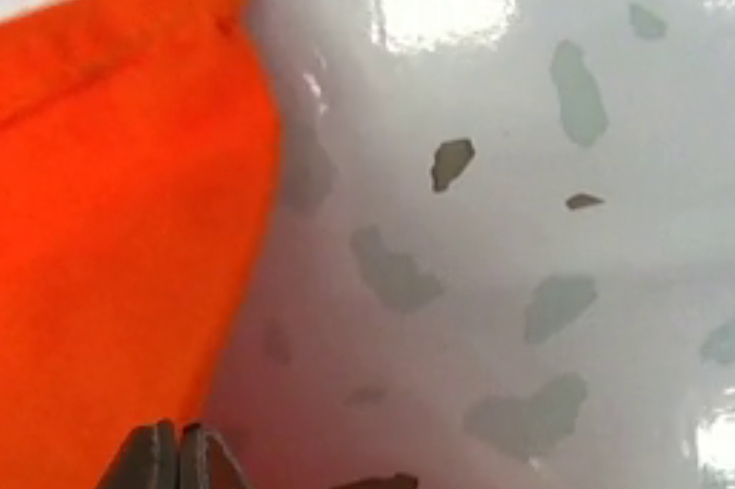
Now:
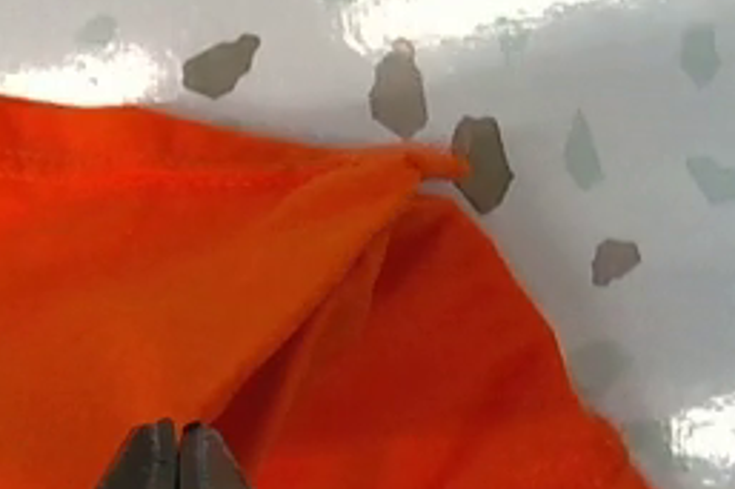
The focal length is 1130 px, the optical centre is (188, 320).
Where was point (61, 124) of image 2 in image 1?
out of view
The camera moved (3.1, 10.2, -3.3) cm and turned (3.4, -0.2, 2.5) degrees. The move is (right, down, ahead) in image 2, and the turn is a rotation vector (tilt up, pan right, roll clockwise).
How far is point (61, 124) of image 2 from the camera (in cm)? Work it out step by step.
Same point in image 1: out of view, so can't triangulate
Estimated depth ≈ 26.0 cm
